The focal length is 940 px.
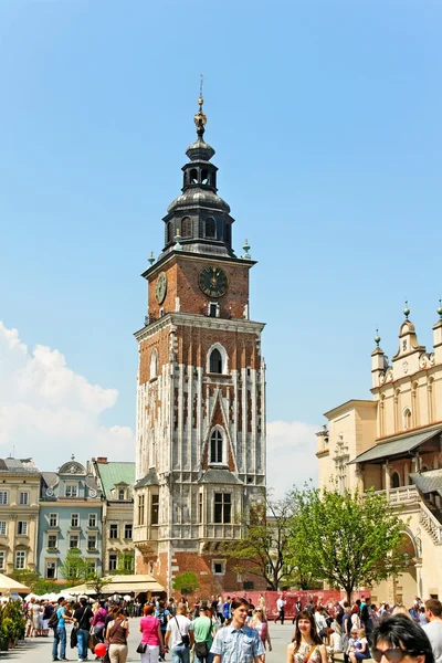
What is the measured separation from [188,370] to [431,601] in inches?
2100

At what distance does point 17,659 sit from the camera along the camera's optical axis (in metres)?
26.0

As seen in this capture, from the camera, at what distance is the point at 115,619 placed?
59.4ft

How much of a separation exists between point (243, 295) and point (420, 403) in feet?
63.4

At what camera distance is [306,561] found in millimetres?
44188

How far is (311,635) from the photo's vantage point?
10070 mm

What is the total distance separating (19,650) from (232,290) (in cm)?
3866

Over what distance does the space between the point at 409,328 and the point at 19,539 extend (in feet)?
137

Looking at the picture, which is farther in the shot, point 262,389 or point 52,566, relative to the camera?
point 52,566

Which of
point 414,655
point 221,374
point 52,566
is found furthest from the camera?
point 52,566

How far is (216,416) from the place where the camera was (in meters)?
63.2

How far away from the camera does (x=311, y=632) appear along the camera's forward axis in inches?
396

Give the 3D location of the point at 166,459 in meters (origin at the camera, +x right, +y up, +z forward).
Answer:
(-3.53, -8.23, 60.88)

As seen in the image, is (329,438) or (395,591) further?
(329,438)

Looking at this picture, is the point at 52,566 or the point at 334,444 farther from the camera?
the point at 52,566

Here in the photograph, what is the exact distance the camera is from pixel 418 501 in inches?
1762

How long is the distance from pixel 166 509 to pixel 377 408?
50.3ft

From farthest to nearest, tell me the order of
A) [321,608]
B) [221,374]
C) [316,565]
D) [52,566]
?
[52,566]
[221,374]
[316,565]
[321,608]

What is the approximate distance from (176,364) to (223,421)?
16.7 feet

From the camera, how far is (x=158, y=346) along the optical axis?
213ft

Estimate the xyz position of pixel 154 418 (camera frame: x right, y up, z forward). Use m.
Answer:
(-4.54, -5.89, 64.06)

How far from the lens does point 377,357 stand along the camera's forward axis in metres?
55.8

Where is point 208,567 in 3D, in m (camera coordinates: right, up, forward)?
(-0.80, -14.90, 59.62)
